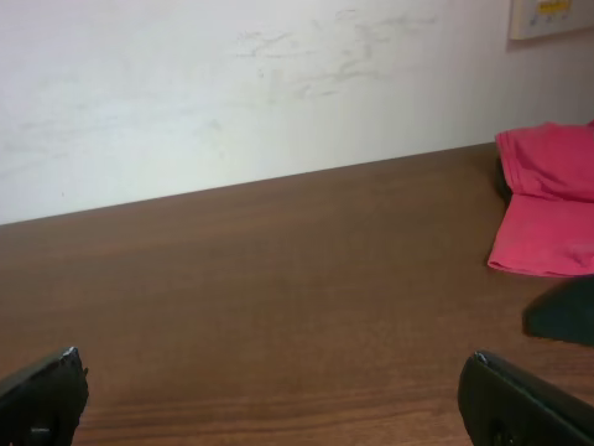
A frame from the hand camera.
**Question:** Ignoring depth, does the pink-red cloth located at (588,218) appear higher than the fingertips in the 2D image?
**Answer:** Yes

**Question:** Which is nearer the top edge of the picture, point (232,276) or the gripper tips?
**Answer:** Point (232,276)

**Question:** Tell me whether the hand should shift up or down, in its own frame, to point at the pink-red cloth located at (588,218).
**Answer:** Down

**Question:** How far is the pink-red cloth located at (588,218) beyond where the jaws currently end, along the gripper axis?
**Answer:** 27.0 cm

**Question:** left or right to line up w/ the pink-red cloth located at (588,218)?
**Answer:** Right

